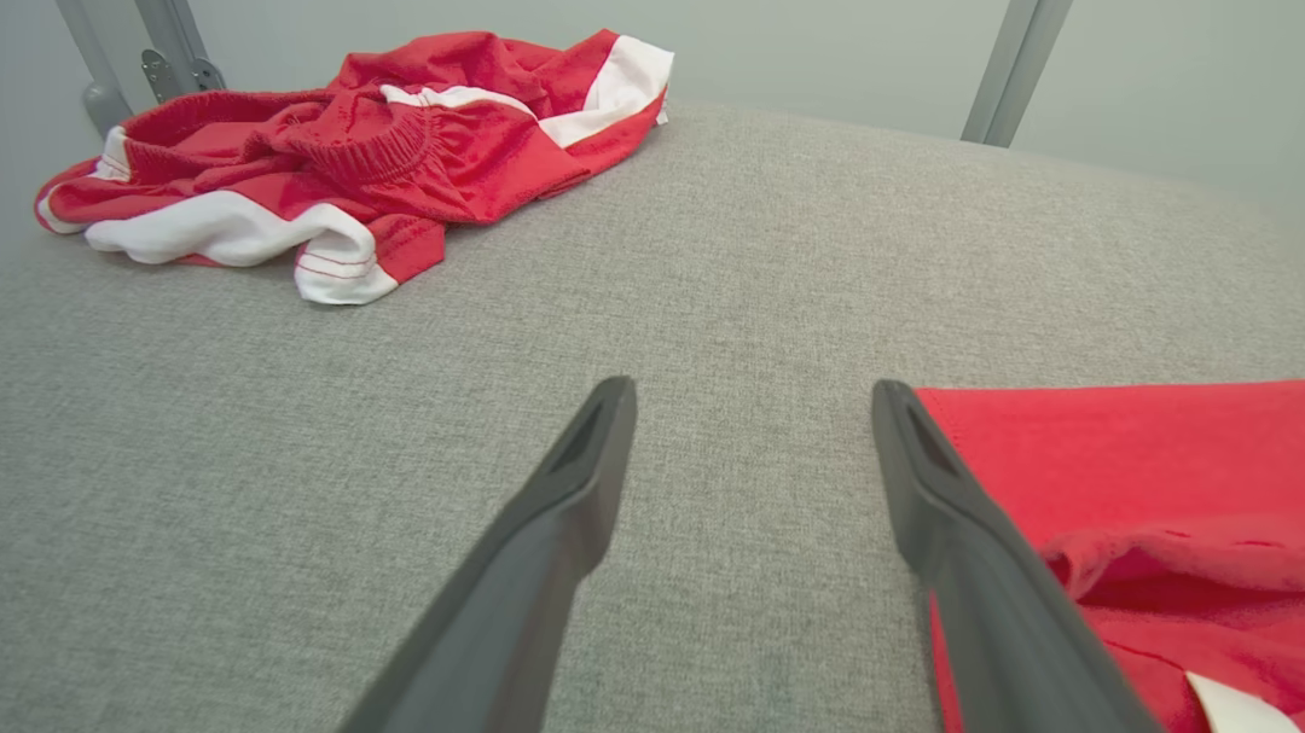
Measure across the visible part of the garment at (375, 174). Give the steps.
Actual span ~ 26.5 cm
Edge pixels: (91, 245), (661, 103)
Span in pixels = sqrt((661 - 91)**2 + (245 - 103)**2) = 587 px
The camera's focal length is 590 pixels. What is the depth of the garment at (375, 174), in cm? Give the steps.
Distance from the camera = focal length * actual span / span in pixels = 590 * 26.5 / 587 = 26.6 cm
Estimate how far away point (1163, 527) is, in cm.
18.0
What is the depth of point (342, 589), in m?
0.156
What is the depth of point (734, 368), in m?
0.220
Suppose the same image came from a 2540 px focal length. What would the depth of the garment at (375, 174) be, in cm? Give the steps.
Distance from the camera = focal length * actual span / span in pixels = 2540 * 26.5 / 587 = 114.7 cm
